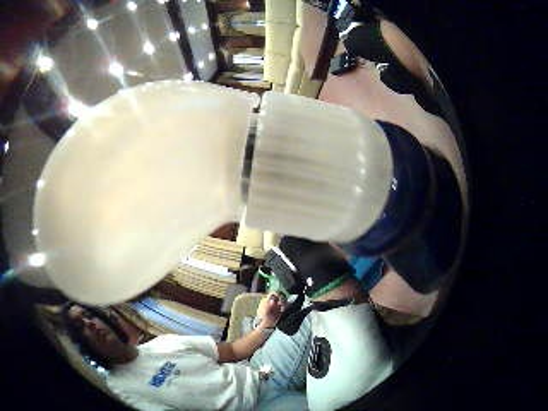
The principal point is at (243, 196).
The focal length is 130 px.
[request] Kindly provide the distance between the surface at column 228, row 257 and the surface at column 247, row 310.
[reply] Approximately 7.1 ft.
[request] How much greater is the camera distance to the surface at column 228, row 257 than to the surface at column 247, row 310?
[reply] Around 6.8 ft, I think.
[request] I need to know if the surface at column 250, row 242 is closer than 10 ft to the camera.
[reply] Yes.
